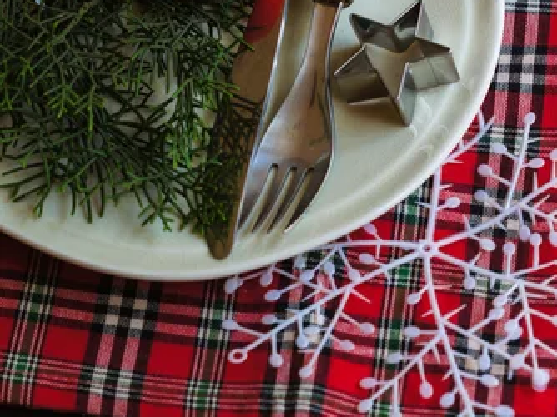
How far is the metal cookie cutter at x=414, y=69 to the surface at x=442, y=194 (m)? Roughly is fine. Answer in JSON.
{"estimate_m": 0.05}

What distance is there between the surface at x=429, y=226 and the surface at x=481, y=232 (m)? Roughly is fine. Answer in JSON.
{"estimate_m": 0.02}

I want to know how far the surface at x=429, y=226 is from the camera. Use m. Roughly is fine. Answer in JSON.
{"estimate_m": 0.70}

